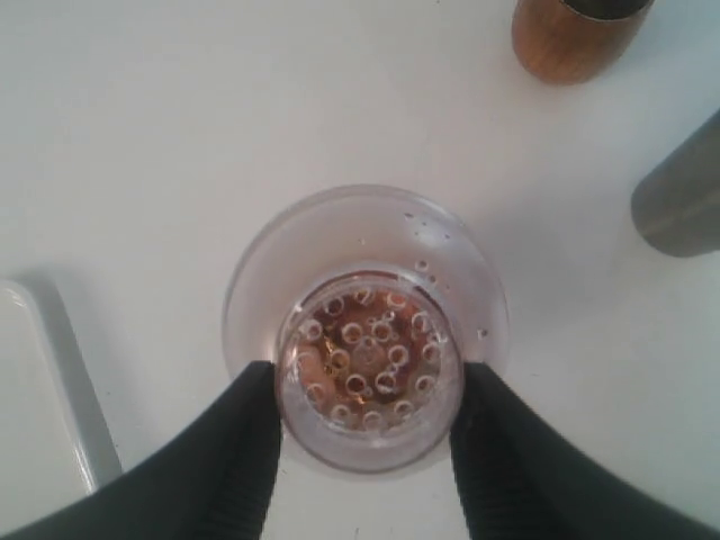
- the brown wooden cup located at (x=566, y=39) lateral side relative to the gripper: Right
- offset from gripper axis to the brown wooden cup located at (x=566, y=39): 4.9 in right, 2.7 in up
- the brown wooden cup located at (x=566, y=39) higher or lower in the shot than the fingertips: Higher
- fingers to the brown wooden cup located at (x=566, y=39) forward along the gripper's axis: 10.2 in
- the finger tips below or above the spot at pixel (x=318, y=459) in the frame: Above
